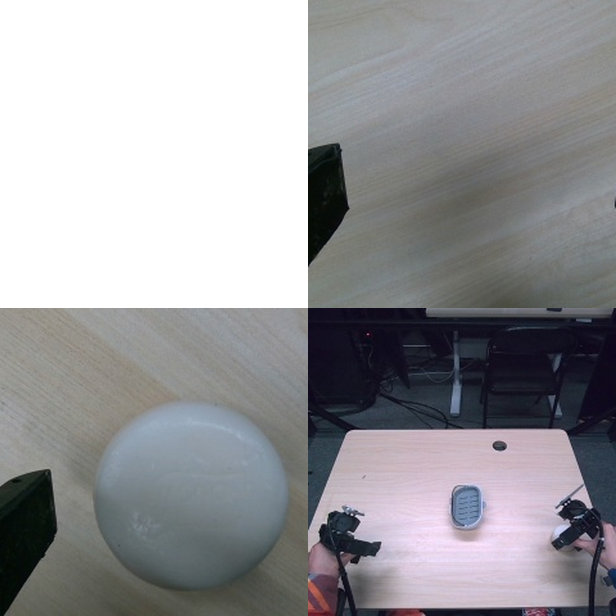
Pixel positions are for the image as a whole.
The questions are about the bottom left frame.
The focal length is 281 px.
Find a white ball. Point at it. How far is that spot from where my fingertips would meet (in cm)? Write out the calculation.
Where the fingertips would meet: at (188, 477), depth ≈ 11.2 cm
White ball: at (189, 495), depth ≈ 9.5 cm
Ahead = object depth - fingertip depth = 9.5 - 11.2 = -1.7 cm
Right of the fingertips ≈ -0.1 cm
Down from the fingertips ≈ 0.5 cm
Straight-line distance = √(ahead² + right² + down²) = √((-1.7)² + (-0.1)² + 0.5²) = 1.8 cm
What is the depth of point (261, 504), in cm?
9.6
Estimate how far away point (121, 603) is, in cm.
13.5
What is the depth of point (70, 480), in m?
0.13
